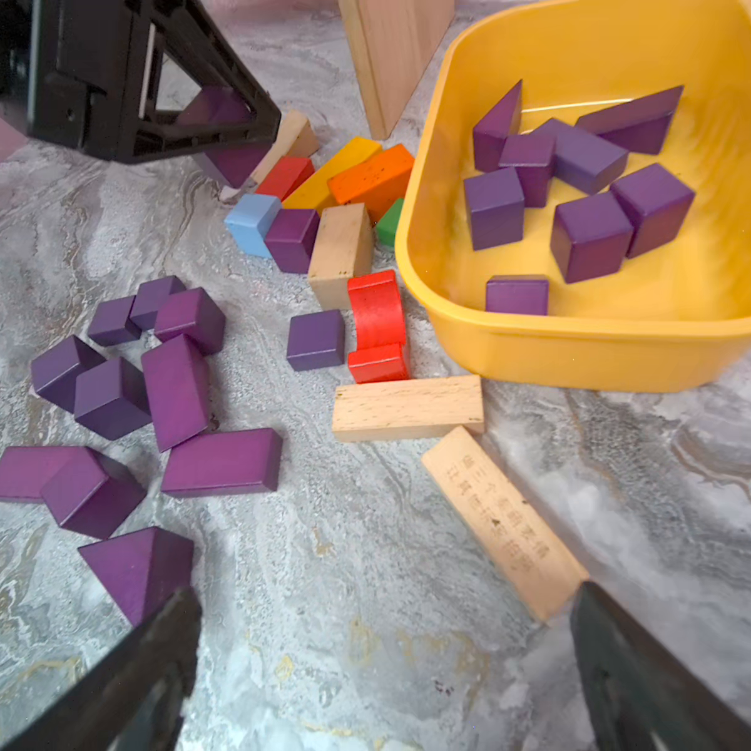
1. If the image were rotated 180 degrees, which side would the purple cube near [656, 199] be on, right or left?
left
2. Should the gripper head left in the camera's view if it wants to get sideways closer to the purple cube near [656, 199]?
no
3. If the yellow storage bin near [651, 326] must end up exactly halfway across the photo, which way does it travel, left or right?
left
